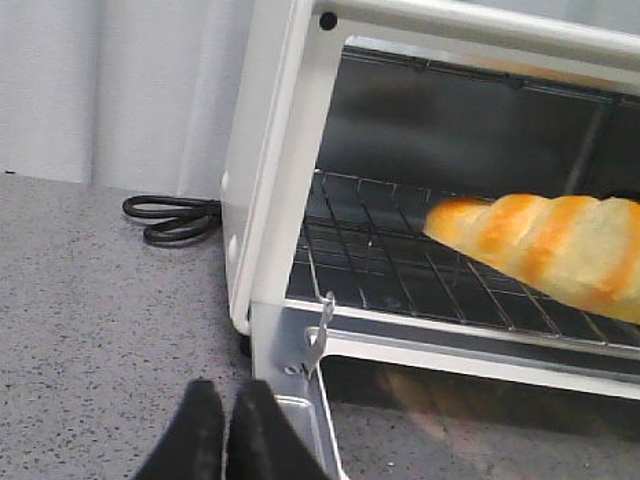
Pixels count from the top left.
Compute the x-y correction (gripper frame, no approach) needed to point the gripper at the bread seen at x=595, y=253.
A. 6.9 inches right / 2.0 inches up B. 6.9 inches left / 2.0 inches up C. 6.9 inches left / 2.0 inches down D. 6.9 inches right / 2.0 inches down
D.
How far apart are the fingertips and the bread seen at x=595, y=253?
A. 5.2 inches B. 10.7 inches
B.
